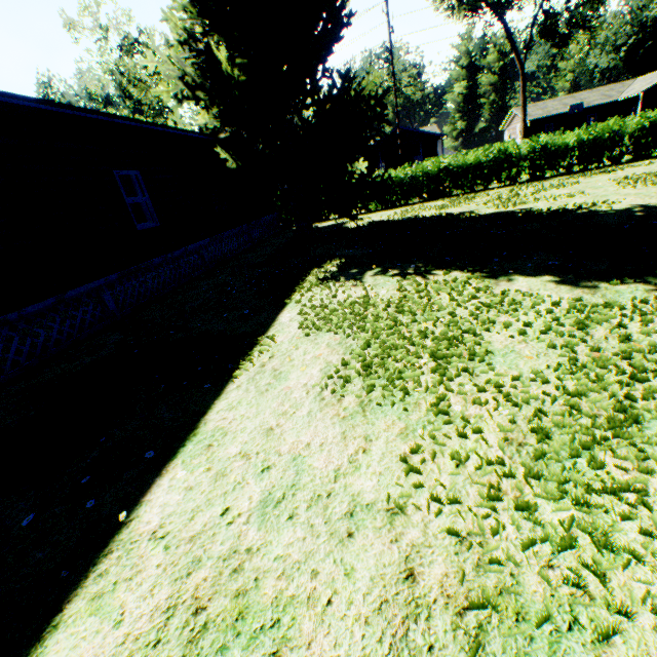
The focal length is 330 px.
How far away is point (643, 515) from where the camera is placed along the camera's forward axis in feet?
6.37

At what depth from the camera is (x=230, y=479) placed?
2832mm

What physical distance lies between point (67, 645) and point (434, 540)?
7.41 feet

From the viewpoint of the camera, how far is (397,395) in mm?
3426

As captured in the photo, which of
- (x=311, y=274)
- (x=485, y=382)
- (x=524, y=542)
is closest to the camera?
(x=524, y=542)

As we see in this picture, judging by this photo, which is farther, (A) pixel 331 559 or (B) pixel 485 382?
(B) pixel 485 382

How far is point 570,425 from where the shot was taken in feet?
8.46

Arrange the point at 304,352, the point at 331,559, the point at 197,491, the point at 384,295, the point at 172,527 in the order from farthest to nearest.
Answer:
the point at 384,295, the point at 304,352, the point at 197,491, the point at 172,527, the point at 331,559

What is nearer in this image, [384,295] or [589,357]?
[589,357]

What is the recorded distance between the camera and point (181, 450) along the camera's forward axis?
10.9ft

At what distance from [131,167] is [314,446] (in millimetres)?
10432

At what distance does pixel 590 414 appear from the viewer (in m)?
2.64

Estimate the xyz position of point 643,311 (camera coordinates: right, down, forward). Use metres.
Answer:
(3.68, -0.20, 3.84)

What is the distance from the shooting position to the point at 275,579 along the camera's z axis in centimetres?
203

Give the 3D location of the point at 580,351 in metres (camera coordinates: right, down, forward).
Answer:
(2.68, 0.25, 3.49)

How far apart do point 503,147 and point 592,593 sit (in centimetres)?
2228

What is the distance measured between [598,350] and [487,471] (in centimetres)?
211

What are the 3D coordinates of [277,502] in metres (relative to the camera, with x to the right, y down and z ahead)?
(-0.39, 1.34, 2.53)

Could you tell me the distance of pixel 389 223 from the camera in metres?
14.4

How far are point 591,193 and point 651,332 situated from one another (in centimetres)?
1103

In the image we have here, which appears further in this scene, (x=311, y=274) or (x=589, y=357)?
(x=311, y=274)

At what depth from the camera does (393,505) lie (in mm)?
2314

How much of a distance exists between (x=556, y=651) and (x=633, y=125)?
24.9 meters
